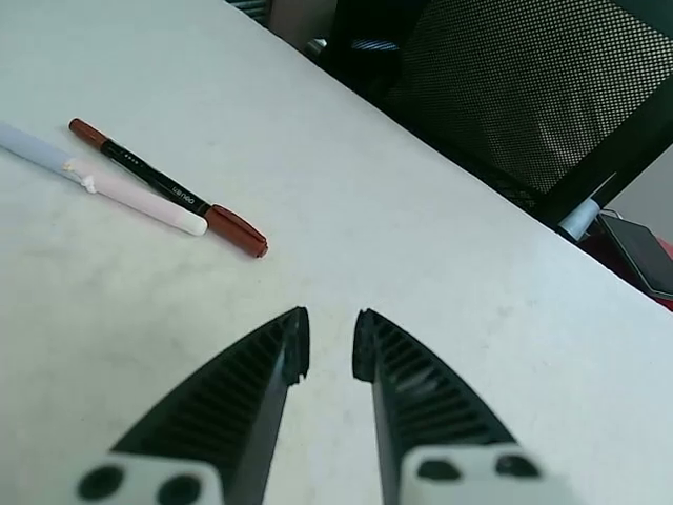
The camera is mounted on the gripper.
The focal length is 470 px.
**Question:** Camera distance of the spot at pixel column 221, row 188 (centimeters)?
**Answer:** Looks like 31.9 cm.

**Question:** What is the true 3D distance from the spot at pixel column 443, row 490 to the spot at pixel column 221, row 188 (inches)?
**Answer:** About 11.0 in.

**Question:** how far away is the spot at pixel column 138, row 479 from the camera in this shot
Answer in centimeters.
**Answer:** The camera is 7.3 cm from the spot at pixel column 138, row 479.

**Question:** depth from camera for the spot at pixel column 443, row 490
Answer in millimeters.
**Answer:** I'd estimate 72 mm.

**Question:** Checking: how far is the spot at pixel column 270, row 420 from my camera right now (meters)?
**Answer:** It's 0.103 m away.

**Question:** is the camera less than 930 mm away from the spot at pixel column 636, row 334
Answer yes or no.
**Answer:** yes

